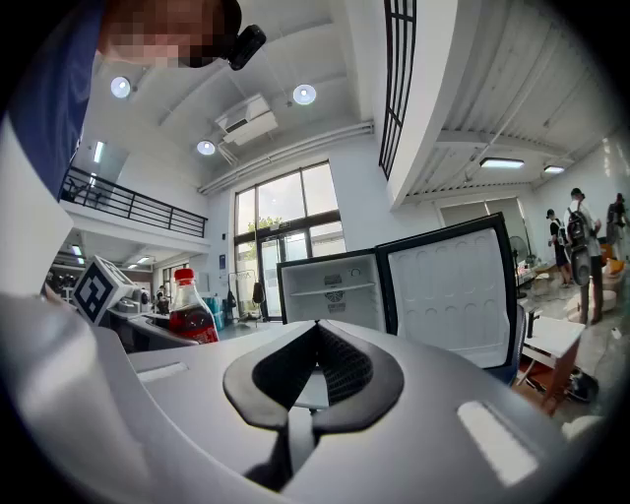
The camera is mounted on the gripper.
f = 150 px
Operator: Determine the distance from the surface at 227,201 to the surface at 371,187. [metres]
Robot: 4.62 metres.
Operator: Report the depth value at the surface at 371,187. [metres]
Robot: 3.32 metres.
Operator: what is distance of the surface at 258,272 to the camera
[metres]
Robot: 4.18 metres.
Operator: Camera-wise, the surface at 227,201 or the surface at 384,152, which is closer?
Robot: The surface at 384,152.
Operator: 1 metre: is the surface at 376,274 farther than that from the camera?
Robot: No.
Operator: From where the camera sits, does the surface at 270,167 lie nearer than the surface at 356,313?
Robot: No.
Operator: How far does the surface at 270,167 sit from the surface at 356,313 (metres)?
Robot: 4.91 metres.
